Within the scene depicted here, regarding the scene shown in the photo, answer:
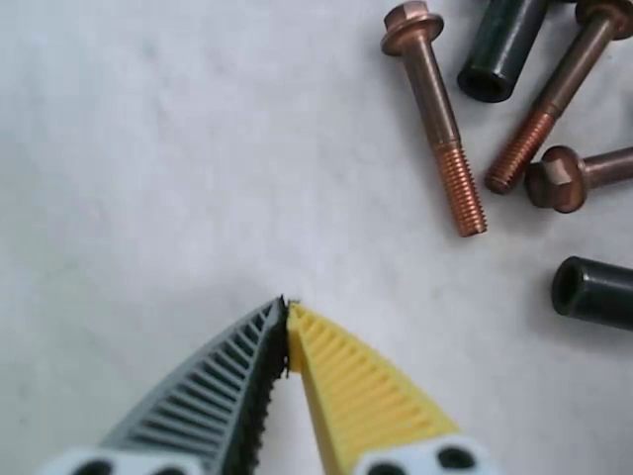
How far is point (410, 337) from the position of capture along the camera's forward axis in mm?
140

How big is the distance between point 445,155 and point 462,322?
0.172 feet

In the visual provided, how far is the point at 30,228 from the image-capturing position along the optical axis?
15.4 centimetres

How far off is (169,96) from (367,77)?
70mm

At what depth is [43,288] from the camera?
15.0cm

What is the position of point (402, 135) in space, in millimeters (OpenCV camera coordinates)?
(29, -35, 151)

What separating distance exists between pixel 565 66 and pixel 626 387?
0.328ft

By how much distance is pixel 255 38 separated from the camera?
161 mm

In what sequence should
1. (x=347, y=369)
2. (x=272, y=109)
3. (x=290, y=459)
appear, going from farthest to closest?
1. (x=272, y=109)
2. (x=290, y=459)
3. (x=347, y=369)

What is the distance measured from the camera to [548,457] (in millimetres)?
131

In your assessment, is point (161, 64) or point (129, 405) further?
point (161, 64)

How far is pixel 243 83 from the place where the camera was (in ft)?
0.520

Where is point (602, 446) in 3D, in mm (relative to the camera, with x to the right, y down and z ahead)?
(84, 61, 130)

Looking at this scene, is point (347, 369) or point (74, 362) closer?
point (347, 369)

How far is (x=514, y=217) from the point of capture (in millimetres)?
144

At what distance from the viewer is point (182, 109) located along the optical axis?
0.519 ft

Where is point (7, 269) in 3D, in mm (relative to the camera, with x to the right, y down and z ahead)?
(-105, 10, 152)

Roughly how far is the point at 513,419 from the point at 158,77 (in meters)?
0.163

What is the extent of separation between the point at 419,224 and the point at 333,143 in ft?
0.130

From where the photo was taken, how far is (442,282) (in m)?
0.142

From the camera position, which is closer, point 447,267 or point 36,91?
point 447,267

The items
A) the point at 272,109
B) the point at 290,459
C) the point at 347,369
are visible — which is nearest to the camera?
the point at 347,369
